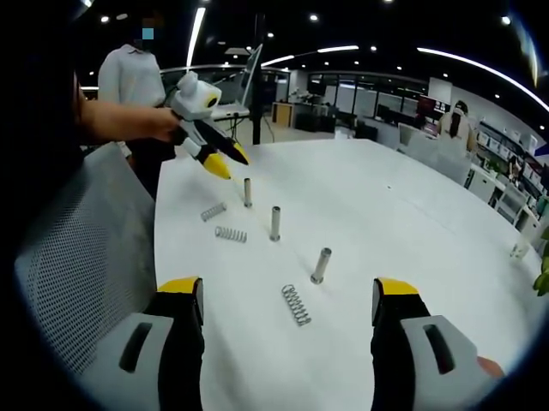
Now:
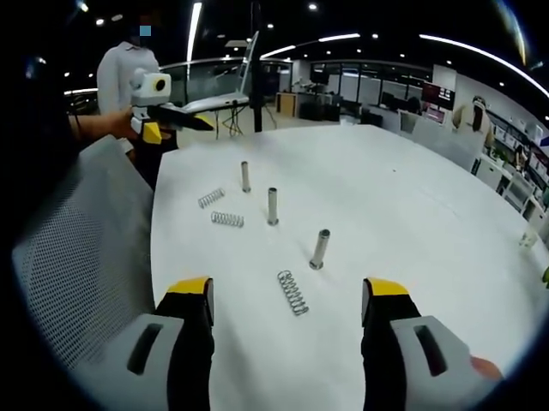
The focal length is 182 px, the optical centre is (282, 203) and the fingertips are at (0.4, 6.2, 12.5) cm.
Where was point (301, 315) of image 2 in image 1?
[303, 326]
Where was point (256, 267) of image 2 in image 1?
[260, 281]
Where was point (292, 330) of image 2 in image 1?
[295, 340]
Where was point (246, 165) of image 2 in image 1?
[249, 182]
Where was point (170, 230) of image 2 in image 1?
[174, 244]
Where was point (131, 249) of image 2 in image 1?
[136, 263]
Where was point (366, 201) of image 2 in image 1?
[364, 219]
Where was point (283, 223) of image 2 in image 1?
[284, 238]
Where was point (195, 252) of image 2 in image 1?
[199, 266]
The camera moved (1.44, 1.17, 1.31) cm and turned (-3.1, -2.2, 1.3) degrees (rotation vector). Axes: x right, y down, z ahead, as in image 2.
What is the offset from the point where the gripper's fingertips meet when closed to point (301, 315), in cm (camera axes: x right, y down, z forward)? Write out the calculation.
Same point in image 1: (303, 326)
Lens distortion: too large to triangulate
Depth by eye ≈ 15.7 cm
Right of the camera ≈ 1.9 cm
Down from the camera ≈ 11.3 cm
Offset = (right, down, depth) − fingertips = (1.9, 11.3, 15.7) − (0.4, 6.2, 12.5) = (1.5, 5.1, 3.2) cm
Would closing now pinch that exact spot? no
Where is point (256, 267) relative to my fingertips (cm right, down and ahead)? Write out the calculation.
Same point in image 1: (260, 281)
Lens distortion: small
With the camera's turn undone = (260, 281) rotated by (3.1, 2.2, -1.3) degrees = (269, 270)
Disparity in x = 269 − 256 = 13 px
Pixels from centre = 269 − 282 = -13 px
Depth = (focal length × move right − pixels from centre × move ahead) / disparity = (182 × 1.44 − (-13) × 1.31) / 13 = (262.08 − (-17.03)) / 13 = 279.11 / 13 = 21.5 cm
Right of the camera ≈ -3.3 cm
Down from the camera ≈ 8.0 cm
Offset = (right, down, depth) − fingertips = (-3.3, 8.0, 21.5) − (0.4, 6.2, 12.5) = (-3.7, 1.8, 9.0) cm
Would closing now pinch that exact spot? no
